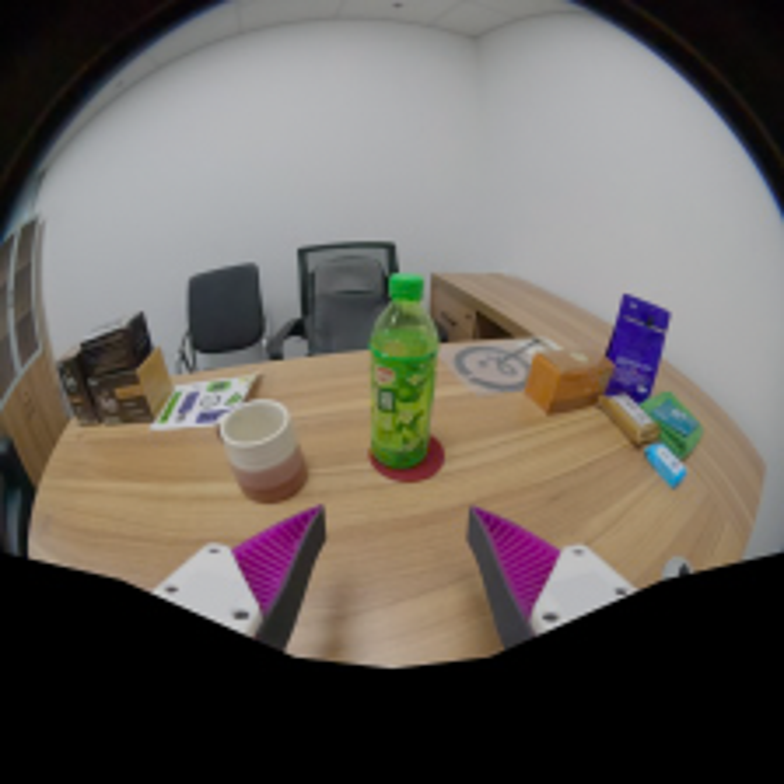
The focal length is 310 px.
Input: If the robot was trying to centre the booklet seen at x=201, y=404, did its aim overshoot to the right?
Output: yes
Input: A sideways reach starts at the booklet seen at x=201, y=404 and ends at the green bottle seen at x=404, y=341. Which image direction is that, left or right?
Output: right
